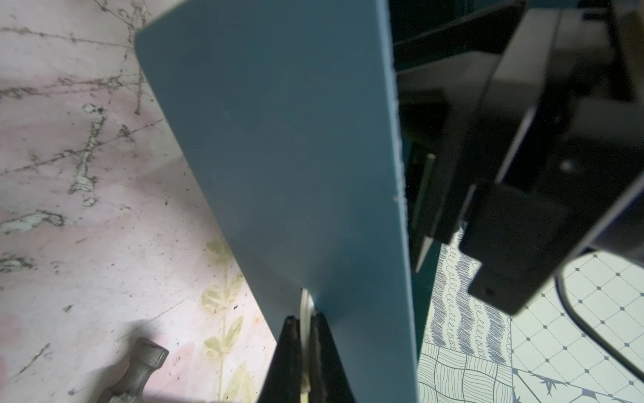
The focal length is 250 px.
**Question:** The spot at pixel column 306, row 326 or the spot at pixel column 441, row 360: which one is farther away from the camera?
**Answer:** the spot at pixel column 441, row 360

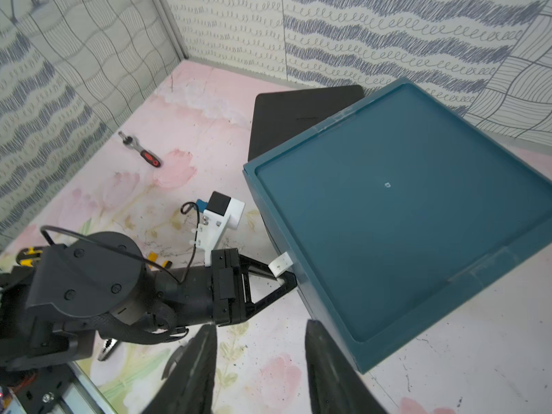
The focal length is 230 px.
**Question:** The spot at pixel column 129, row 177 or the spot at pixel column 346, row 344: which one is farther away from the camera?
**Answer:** the spot at pixel column 129, row 177

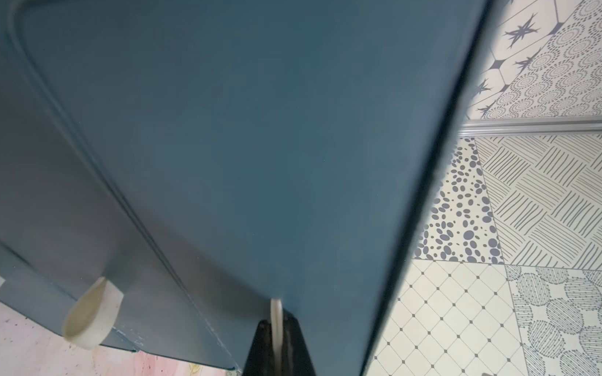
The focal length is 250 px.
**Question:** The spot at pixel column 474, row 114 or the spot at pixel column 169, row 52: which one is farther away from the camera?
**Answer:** the spot at pixel column 474, row 114

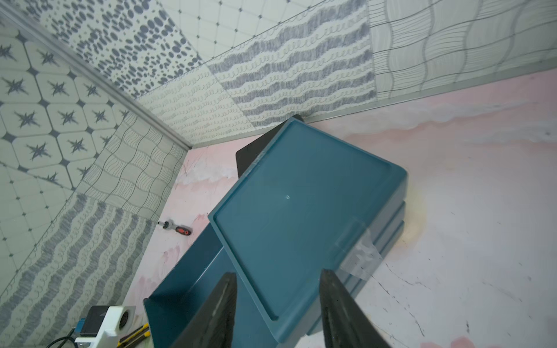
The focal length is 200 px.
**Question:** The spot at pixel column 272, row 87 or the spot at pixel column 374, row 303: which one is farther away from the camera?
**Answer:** the spot at pixel column 272, row 87

